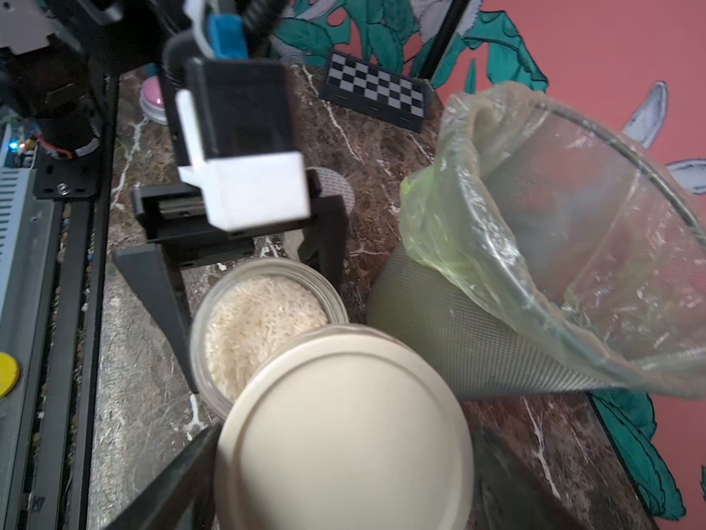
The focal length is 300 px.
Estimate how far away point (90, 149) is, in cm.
43.6
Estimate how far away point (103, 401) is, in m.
0.329
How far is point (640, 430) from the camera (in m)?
0.472
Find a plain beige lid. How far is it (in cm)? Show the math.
Position in the image: (344, 448)
Opposite edges: (223, 427), (467, 427)
Apparent span = 467 - 223 = 244 px
Real span ≈ 7.3 cm
Distance = focal length × real span / apparent span = 300 × 7.3 / 244 = 9.0 cm
